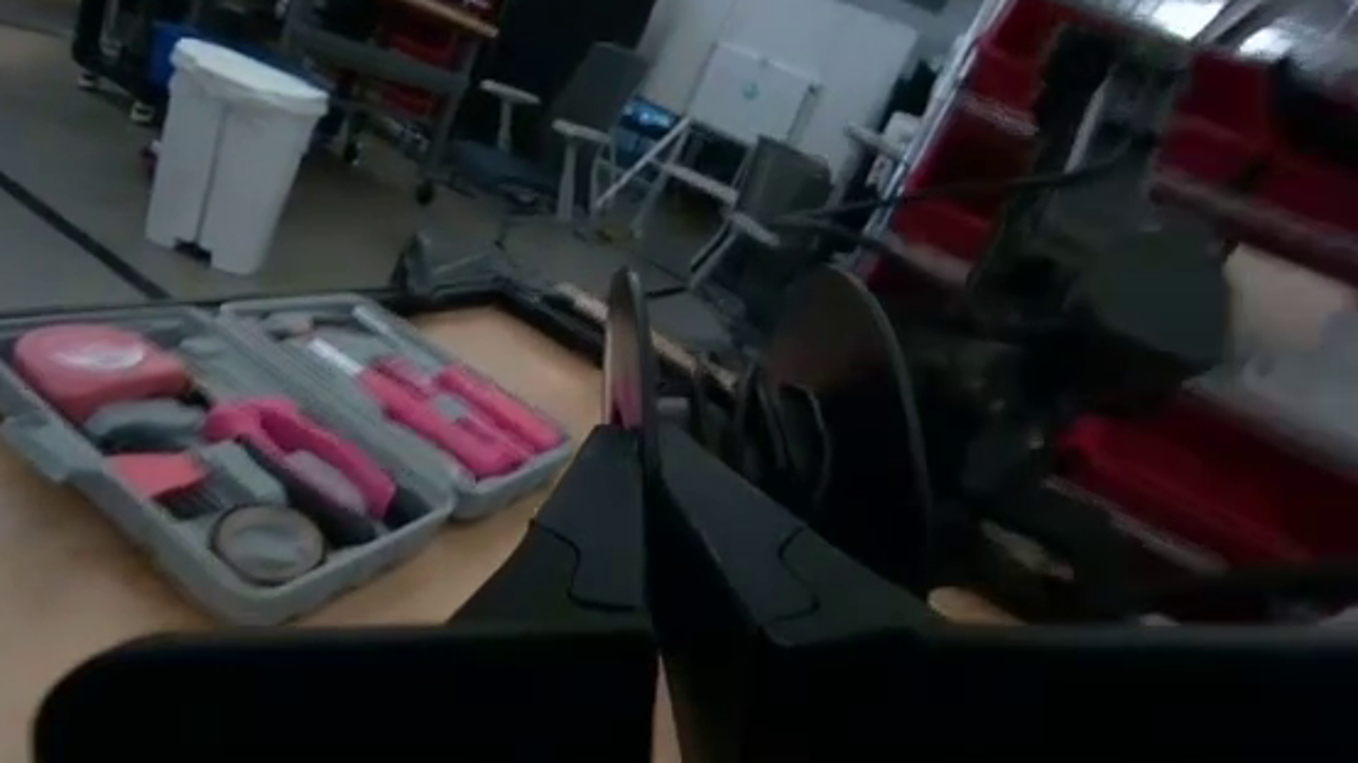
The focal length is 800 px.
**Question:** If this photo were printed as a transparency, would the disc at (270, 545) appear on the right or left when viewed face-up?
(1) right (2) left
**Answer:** (2)

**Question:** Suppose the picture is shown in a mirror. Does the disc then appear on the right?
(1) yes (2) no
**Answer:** (1)

